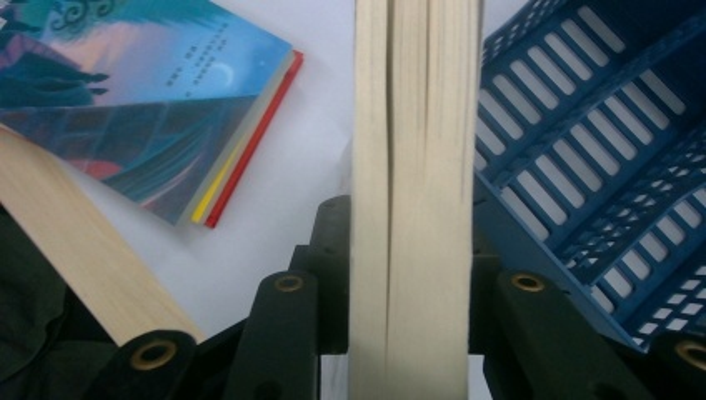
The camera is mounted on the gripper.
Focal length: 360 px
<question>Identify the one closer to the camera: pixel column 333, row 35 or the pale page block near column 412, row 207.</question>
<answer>The pale page block near column 412, row 207.</answer>
